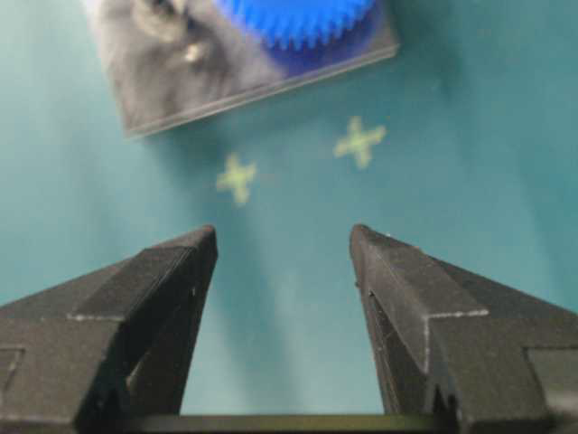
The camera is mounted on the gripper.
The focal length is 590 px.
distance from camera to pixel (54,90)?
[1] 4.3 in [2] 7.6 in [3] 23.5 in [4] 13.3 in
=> [4]
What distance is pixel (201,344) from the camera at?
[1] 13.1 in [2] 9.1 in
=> [1]
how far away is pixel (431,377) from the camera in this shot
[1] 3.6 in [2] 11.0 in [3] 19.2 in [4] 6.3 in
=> [1]
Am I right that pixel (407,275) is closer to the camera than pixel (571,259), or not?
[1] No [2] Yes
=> [2]
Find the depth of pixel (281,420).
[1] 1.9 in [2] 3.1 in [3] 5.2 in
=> [2]
